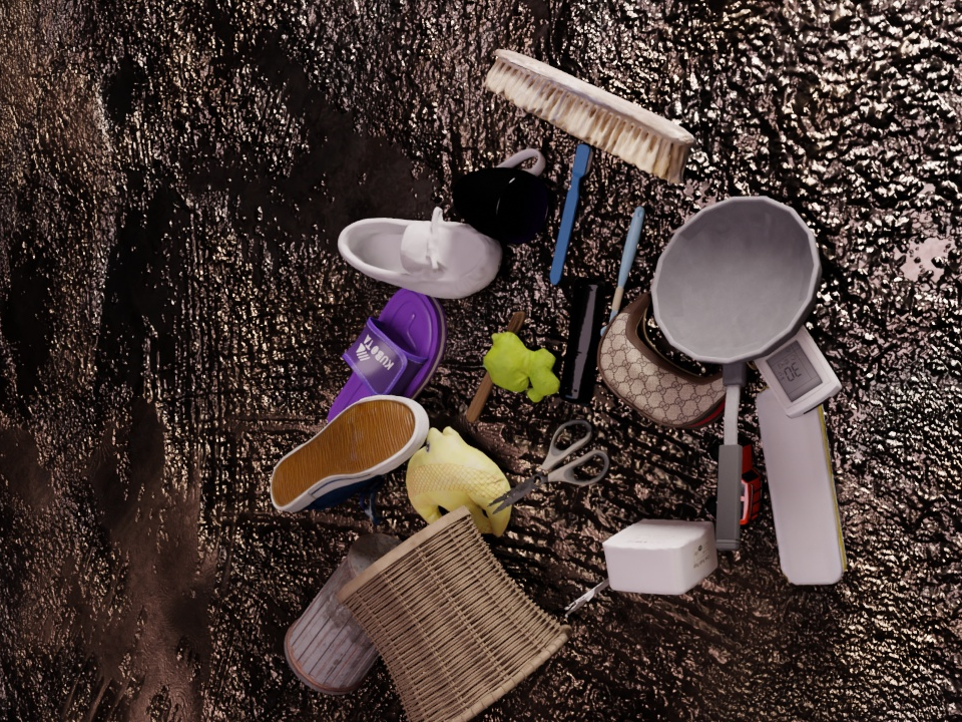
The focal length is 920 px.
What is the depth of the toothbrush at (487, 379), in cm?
116.0
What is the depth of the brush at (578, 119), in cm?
101.0
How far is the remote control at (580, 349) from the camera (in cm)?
108.3
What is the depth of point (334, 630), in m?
1.206
